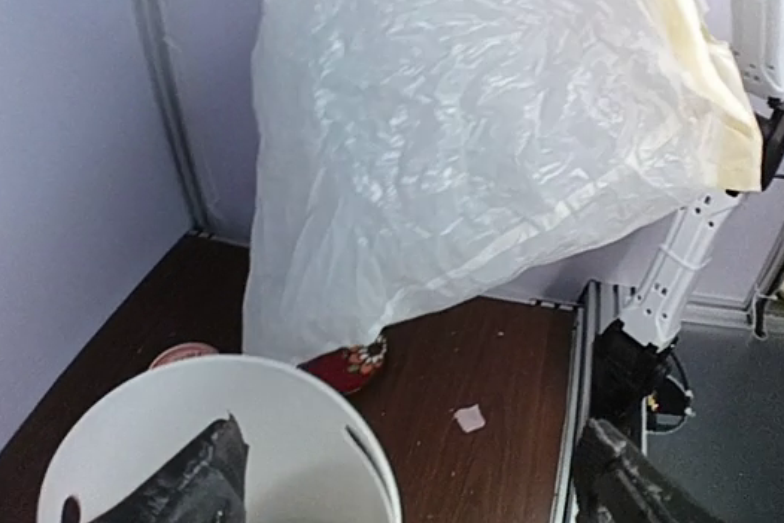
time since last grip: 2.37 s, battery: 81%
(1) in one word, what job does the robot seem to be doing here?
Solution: bagging
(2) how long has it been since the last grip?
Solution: it's been 2.37 s since the last grip.
(3) fingertips to the bag near (467, 72), forward component along the tool axis only?
Solution: Approximately 21.1 cm
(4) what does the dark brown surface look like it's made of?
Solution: it looks like wood or a wood-effect board.
(5) Move the jaws to point at the bag near (467, 72): how far each way?
Solution: 3.1 cm right and 3.6 cm up
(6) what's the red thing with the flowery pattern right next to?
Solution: the white bin
